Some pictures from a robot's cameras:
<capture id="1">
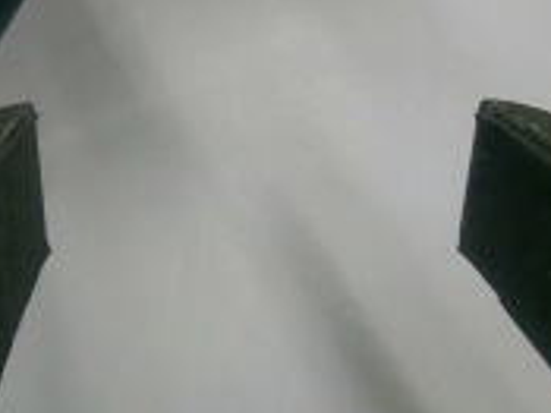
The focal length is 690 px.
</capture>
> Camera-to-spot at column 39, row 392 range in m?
It's roughly 0.163 metres from the lens.
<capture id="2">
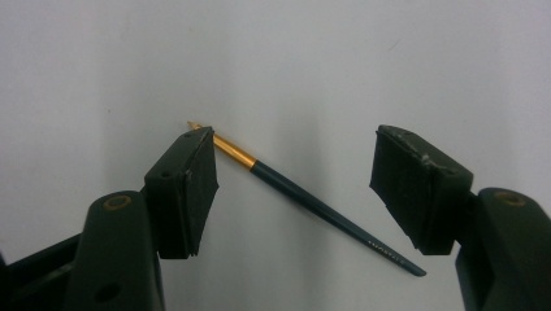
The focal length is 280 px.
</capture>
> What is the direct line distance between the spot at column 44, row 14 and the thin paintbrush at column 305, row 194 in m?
Best guess: 0.165 metres.
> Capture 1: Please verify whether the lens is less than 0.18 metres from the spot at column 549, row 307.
Yes
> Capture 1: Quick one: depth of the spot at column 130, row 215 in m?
The depth is 0.182 metres.
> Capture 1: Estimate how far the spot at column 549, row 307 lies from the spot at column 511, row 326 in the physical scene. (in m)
I get 0.075 metres.
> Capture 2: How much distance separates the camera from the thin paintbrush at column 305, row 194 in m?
It's roughly 0.150 metres from the lens.
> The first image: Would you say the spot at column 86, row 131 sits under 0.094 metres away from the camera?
No
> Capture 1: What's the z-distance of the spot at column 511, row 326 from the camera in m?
Close to 0.159 metres.
